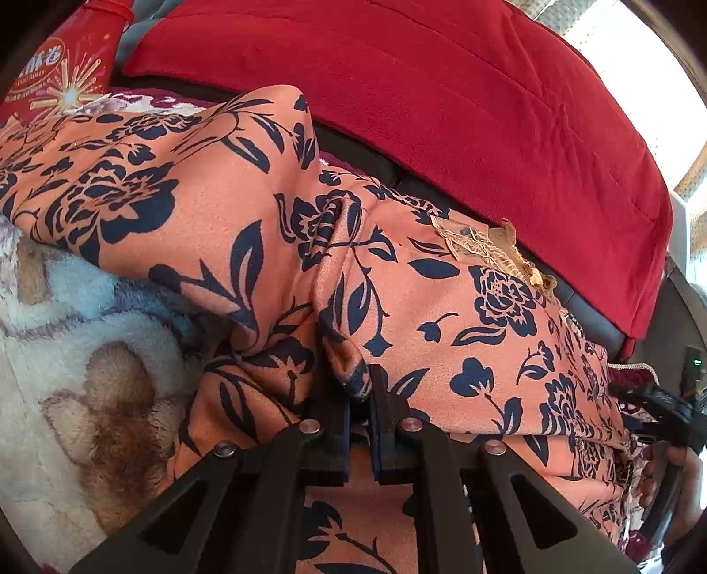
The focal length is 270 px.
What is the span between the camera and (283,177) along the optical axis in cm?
10.4

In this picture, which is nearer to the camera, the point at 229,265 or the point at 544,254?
the point at 229,265

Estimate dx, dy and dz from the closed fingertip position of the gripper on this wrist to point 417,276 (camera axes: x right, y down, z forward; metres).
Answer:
(0.034, -0.048, 0.008)

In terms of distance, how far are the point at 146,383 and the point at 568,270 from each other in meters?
0.433

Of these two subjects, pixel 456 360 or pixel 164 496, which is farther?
pixel 456 360

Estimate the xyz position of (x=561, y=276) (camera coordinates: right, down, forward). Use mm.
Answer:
(279, -34, 282)

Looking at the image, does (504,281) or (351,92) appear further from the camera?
(351,92)

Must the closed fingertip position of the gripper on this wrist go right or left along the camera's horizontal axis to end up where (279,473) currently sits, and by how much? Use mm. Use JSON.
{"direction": "left", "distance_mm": 18}

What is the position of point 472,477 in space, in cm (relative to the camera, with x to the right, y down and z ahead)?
(3.5, 5.2, 6.2)

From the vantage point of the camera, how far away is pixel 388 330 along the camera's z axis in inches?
4.58

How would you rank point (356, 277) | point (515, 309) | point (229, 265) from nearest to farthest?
1. point (229, 265)
2. point (356, 277)
3. point (515, 309)

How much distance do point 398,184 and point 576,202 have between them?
26.0cm

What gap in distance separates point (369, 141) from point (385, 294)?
0.195 metres

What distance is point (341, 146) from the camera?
24.1cm

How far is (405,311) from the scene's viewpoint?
124 millimetres

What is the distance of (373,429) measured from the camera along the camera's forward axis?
0.078 m

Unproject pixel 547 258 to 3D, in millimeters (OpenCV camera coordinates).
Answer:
(246, -55, 274)

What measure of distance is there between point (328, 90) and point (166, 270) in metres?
0.263

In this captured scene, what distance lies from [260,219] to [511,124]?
32.5cm

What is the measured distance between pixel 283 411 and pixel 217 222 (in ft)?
0.215

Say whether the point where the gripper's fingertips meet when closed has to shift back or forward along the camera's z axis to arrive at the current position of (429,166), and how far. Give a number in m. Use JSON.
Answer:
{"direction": "forward", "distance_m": 0.117}

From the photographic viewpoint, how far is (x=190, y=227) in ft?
0.222

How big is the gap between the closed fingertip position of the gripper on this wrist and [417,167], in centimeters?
21.9

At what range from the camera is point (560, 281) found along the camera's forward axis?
283 mm

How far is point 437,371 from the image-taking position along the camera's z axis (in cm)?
11.4

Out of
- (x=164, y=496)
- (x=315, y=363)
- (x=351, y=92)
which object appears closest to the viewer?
(x=164, y=496)

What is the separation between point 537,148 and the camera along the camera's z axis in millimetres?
240
